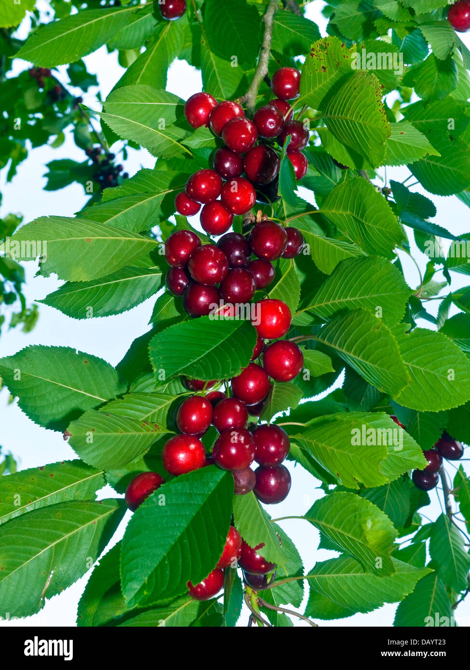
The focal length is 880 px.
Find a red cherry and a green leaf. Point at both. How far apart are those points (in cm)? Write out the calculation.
Red cherry: at (183, 454), depth ≈ 46.1 cm
Green leaf: at (78, 247), depth ≈ 50.6 cm
Gap across the image ≈ 12.9 cm
Depth gap = 50.6 − 46.1 = 4.5 cm
Straight-line distance = √(gap across the image² + depth gap²) = √(12.9² + 4.5²) = 13.7 cm
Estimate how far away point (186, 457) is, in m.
0.461
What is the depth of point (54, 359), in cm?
53.1
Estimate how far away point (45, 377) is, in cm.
52.4
